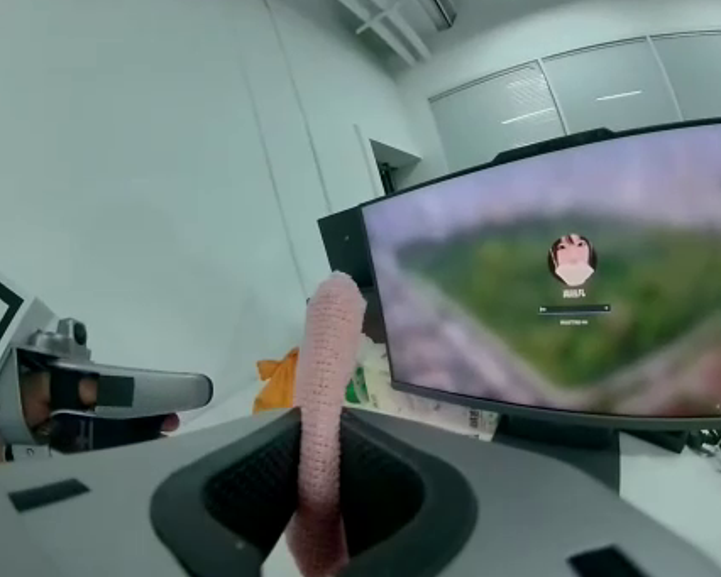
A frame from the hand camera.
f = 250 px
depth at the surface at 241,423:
3.2 in
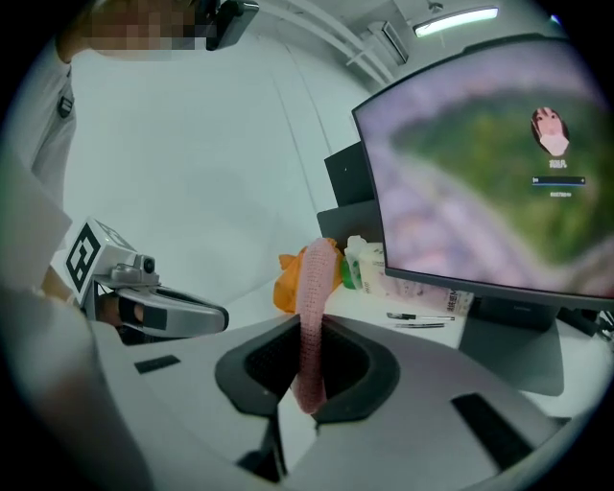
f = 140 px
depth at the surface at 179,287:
18.1 in
